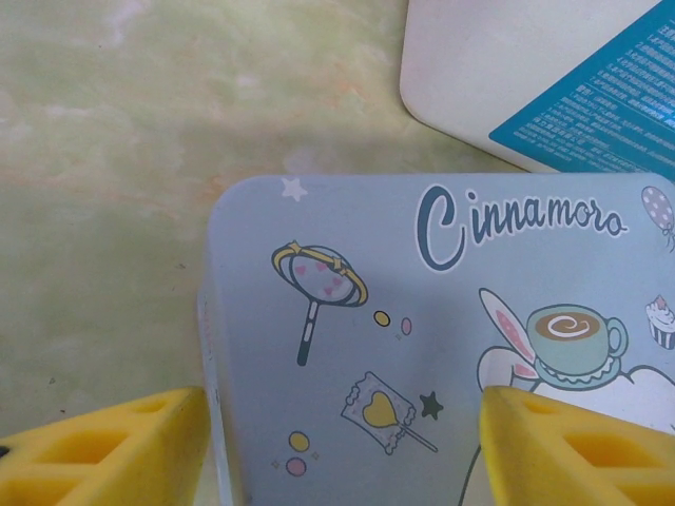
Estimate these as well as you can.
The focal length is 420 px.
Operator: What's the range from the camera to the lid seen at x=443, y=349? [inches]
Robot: 3.9 inches
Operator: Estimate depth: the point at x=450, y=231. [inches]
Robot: 4.3 inches
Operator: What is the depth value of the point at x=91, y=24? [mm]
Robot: 170 millimeters
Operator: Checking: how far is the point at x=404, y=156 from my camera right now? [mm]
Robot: 212 millimeters
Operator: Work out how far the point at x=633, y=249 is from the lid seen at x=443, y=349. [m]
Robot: 0.083 meters
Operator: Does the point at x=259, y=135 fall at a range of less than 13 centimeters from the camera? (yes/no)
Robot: No
